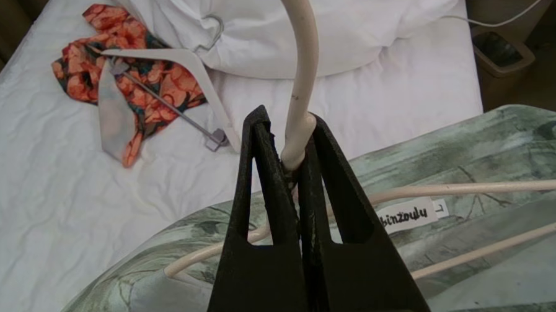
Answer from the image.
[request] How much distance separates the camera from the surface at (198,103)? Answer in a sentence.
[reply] The surface at (198,103) appears at a camera distance of 92 centimetres.
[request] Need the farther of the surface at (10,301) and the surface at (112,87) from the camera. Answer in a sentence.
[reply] Between the surface at (10,301) and the surface at (112,87), the greater distance from the camera belongs to the surface at (112,87).
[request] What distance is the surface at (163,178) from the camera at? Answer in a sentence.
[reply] From the lens, the surface at (163,178) is about 83 centimetres away.
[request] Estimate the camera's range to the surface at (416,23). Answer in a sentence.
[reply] The range from the camera to the surface at (416,23) is 88 centimetres.
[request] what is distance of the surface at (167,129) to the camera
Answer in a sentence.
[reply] The picture puts the surface at (167,129) at a depth of 89 centimetres.
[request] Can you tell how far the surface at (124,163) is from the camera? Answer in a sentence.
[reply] From where the picture was taken, the surface at (124,163) is about 84 centimetres away.
